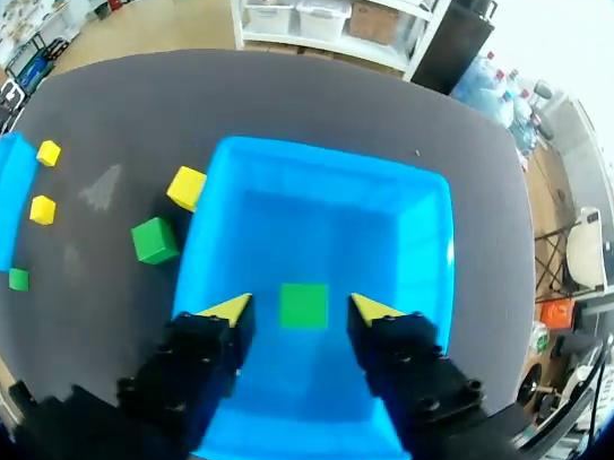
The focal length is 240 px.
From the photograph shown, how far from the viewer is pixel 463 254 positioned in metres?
0.215

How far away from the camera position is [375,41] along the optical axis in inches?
43.03

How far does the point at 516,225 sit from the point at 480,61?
55.64 inches

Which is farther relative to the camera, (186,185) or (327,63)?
(327,63)

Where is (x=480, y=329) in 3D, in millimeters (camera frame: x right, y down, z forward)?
(188, 114, 196)

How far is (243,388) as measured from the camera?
0.546ft

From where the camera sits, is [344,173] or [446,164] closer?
[344,173]

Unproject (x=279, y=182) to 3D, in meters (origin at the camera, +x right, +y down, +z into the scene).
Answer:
(-0.022, -0.038, 0.187)

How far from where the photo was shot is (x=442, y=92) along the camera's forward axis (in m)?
1.209

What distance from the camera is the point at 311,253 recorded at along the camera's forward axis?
0.199 metres

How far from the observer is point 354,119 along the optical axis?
0.806ft

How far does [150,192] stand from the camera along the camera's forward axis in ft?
0.679

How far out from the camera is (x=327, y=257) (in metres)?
0.199

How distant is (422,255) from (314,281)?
3.47 inches

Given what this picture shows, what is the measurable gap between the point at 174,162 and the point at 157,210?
5.5 centimetres

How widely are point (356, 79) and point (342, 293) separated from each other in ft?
0.861
